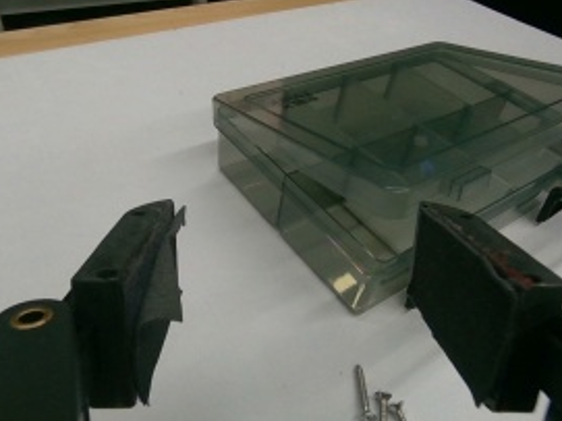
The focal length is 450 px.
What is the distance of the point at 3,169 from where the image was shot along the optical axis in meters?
0.248

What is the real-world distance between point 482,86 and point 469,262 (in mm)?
273

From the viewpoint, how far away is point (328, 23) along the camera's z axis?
1.588 ft

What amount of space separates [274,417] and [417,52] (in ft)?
0.885

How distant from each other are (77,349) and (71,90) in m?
0.307

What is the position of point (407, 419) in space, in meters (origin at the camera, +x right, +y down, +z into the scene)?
(0.049, 0.082, 0.179)

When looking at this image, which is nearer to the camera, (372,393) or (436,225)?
(436,225)

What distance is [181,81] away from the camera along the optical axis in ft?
1.145

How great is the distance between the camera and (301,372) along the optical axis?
18.6cm

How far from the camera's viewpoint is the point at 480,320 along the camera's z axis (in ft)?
0.259

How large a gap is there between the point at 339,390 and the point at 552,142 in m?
0.159

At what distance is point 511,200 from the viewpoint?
232 millimetres

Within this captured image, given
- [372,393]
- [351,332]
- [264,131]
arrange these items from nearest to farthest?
[372,393] < [351,332] < [264,131]

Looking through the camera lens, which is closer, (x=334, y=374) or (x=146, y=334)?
(x=146, y=334)

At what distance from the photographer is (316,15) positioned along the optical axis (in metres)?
0.500

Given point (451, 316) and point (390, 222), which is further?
point (390, 222)

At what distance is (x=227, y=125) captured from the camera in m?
0.244

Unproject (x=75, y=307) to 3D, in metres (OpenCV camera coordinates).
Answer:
(-0.032, 0.015, 0.068)

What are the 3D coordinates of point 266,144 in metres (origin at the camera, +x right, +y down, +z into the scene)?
(-0.008, -0.034, 0.228)

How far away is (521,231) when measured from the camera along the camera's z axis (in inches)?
10.83

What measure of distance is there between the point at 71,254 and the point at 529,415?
0.701ft

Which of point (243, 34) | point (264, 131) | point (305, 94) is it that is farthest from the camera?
point (243, 34)

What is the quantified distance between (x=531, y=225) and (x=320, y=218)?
0.509 feet
